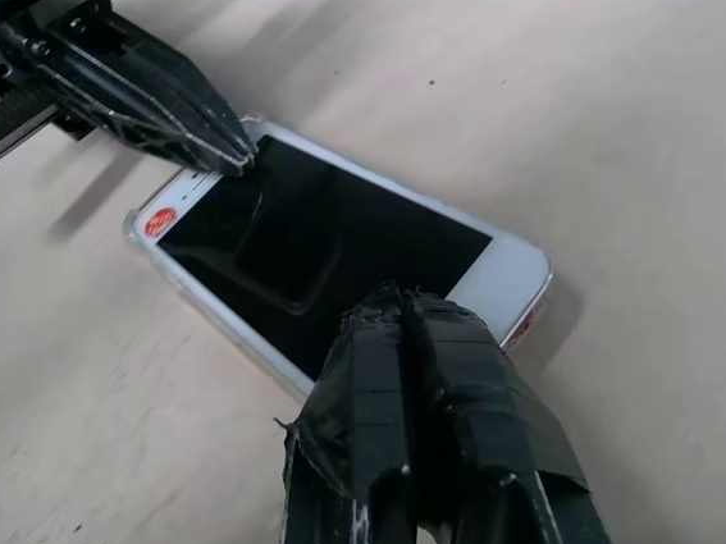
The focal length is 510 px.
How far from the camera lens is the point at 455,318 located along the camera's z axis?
80mm

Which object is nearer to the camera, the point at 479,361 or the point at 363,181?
the point at 479,361

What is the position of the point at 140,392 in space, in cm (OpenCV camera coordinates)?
(-6.0, 3.2, 13.3)

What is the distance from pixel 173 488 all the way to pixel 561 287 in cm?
10.2

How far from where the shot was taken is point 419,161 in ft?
0.476

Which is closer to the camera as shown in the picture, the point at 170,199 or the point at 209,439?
the point at 209,439

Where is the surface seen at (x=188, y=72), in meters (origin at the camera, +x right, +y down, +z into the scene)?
(-0.052, -0.060, 0.149)

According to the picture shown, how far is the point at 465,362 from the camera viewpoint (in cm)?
6.8

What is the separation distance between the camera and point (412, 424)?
0.064 meters

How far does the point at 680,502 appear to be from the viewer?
3.63 inches

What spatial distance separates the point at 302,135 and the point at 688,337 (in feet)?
0.379

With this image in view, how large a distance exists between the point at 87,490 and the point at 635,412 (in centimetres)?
12.8

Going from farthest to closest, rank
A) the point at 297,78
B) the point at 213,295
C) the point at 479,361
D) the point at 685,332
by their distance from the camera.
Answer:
1. the point at 297,78
2. the point at 213,295
3. the point at 685,332
4. the point at 479,361

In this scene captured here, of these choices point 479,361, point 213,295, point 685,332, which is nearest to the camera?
point 479,361

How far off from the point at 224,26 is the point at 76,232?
0.360ft

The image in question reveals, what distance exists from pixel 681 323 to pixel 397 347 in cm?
7.3

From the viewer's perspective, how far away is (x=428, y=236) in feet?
0.410

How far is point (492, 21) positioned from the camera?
0.170 m

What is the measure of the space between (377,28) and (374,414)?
6.40 inches

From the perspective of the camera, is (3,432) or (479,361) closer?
(479,361)

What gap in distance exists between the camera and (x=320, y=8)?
201 mm

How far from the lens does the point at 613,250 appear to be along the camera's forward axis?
0.120m

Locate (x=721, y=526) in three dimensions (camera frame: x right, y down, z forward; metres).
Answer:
(0.063, 0.045, 0.089)
